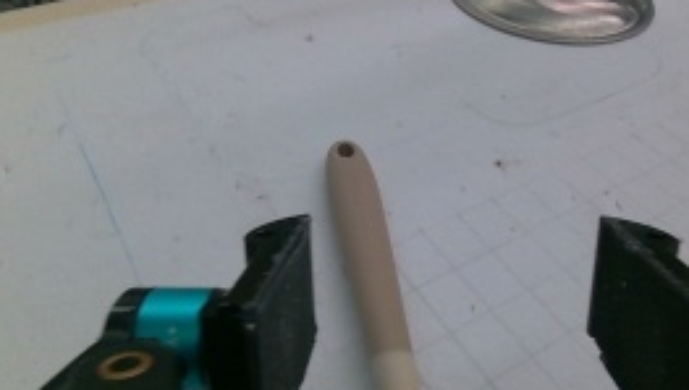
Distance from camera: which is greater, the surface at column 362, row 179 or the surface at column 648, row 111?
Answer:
The surface at column 648, row 111.
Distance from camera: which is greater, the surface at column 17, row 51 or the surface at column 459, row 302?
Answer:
The surface at column 17, row 51.
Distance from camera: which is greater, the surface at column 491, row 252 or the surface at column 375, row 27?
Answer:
The surface at column 375, row 27.
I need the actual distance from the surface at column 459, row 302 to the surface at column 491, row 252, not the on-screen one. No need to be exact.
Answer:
Approx. 3 centimetres.
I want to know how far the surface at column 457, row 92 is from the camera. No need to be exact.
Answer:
Approx. 32 centimetres.
